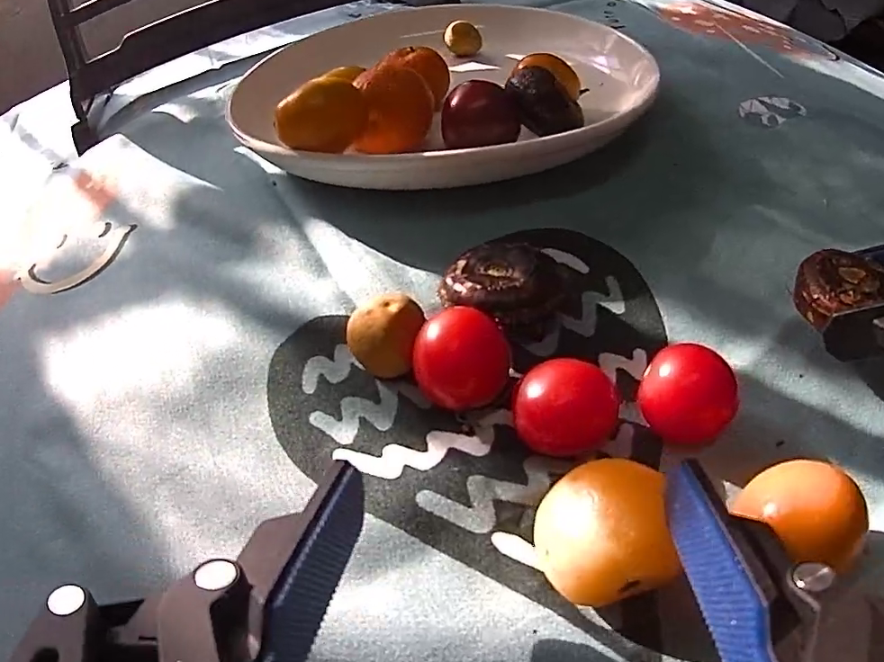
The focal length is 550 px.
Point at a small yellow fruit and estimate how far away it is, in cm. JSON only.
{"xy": [385, 335], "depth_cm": 17.3}
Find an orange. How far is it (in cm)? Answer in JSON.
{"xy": [608, 532], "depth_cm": 11.9}
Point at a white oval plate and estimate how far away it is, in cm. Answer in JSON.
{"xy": [631, 59], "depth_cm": 31.8}
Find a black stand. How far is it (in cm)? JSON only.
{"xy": [243, 8], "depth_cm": 39.7}
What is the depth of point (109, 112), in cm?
37.0
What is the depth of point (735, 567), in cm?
7.5
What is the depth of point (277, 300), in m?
0.21
